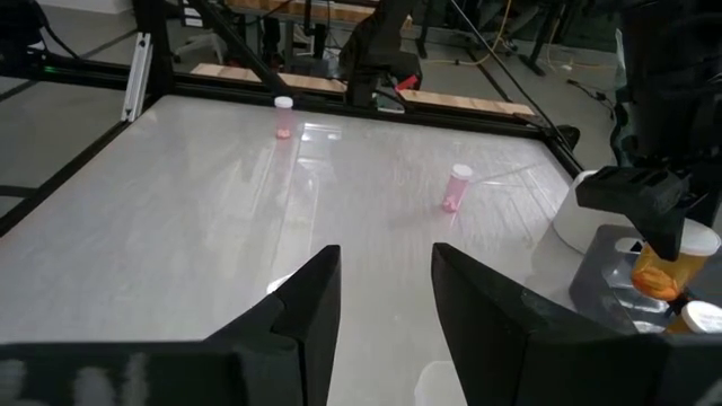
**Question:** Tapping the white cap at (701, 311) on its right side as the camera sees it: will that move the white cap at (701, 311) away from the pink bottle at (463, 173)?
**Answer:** no

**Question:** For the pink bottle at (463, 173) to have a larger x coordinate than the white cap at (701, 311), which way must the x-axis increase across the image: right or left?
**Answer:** left

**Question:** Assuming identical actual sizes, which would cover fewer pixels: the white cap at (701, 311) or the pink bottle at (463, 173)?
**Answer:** the pink bottle

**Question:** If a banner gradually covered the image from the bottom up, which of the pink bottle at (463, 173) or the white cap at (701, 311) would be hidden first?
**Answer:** the white cap

